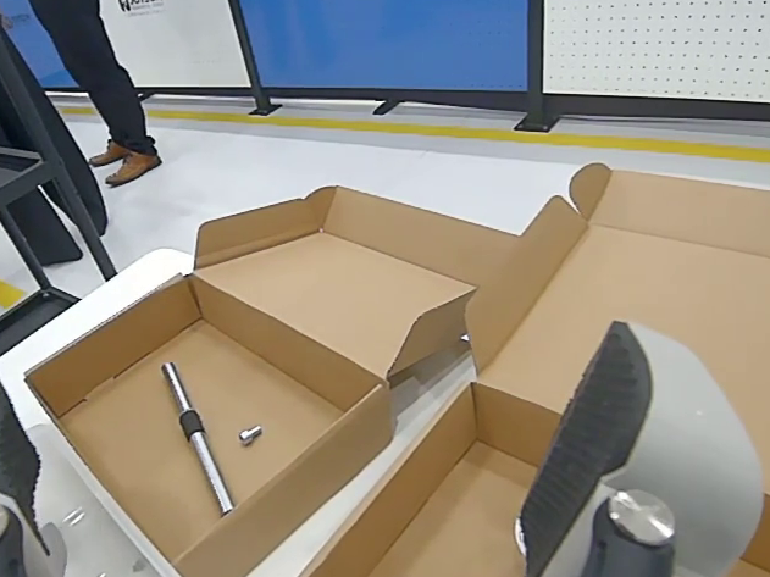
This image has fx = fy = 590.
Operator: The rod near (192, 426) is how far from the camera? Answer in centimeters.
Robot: 54.3 centimeters
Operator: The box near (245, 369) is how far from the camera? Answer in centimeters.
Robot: 60.3 centimeters
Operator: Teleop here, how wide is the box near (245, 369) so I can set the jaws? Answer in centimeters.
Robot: 21.5 centimeters
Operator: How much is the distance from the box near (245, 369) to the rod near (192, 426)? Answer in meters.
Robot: 0.086 meters
